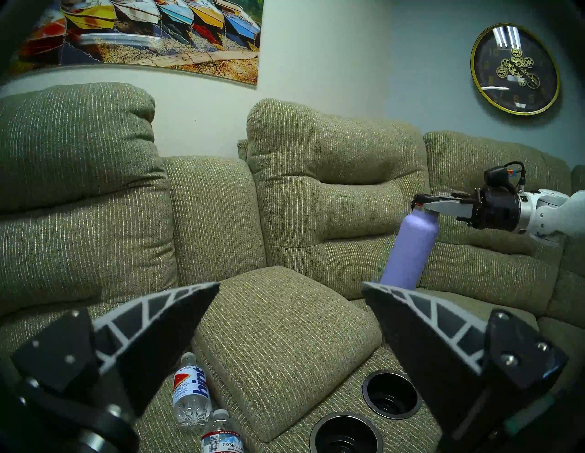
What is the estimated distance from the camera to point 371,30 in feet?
4.12

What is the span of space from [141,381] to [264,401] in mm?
292

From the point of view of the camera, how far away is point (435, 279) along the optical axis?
2.768 feet

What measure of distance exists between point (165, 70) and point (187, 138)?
0.26 meters

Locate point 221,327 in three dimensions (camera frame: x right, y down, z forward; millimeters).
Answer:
(-128, 189, 393)

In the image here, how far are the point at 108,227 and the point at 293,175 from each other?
0.50m

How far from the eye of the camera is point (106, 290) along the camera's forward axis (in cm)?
38.1

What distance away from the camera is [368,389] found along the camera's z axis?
365 mm

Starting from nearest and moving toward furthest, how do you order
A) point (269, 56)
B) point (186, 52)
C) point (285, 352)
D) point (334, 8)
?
point (285, 352) < point (186, 52) < point (269, 56) < point (334, 8)

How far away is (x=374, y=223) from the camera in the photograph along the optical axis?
78.3 cm

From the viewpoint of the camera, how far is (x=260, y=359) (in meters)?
0.33

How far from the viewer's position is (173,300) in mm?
84

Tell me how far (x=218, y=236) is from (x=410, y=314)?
24.10 inches

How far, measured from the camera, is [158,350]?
72 mm

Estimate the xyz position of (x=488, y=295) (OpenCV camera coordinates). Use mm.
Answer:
(769, 273, 738)

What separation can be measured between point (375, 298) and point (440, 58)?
1.80 meters

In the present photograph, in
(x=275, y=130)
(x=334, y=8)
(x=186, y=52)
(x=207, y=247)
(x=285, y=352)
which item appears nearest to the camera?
(x=285, y=352)

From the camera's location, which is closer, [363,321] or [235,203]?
[363,321]

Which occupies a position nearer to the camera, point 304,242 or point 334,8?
point 304,242

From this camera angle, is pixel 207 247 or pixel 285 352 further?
pixel 207 247

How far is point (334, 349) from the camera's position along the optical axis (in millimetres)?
367

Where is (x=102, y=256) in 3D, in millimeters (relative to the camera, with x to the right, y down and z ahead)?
(-357, 59, 375)

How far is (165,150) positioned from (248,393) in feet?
2.71
